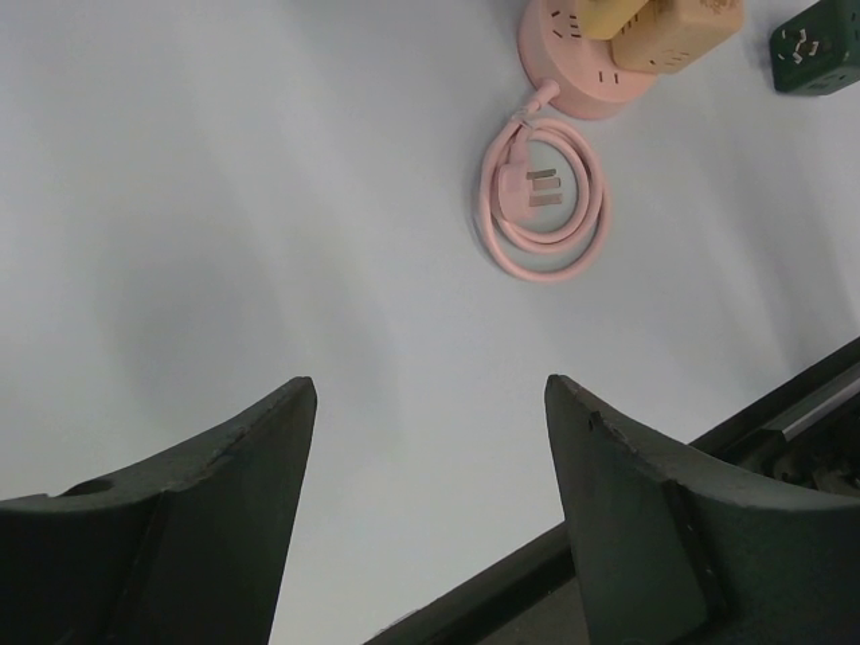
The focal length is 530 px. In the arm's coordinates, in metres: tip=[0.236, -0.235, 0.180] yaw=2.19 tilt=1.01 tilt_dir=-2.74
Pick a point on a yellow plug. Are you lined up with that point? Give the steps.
Yellow plug: pixel (669, 34)
Spot straight below the gripper: (337, 383)
Gap right in the picture ≈ 0.190 m
Gap up in the picture ≈ 0.212 m
Picture right, in the arm's axes = (cos(yaw), sin(yaw)) = (cos(2.19), sin(2.19)) = (-0.580, 0.814)
Picture up, in the arm's axes = (-sin(yaw), cos(yaw)) = (-0.814, -0.580)
Move = gap right × picture right + gap up × picture up = 0.190 × (-0.580, 0.814) + 0.212 × (-0.814, -0.580) = (-0.283, 0.032) m
Goal = tip + move = (0.236, -0.235) + (-0.283, 0.032) = (-0.047, -0.203) m
Distance to move = √((-0.283)² + 0.032²) = 0.285 m
Lined up (within 0.02 m)? 0.285 ≥ 0.02, so no
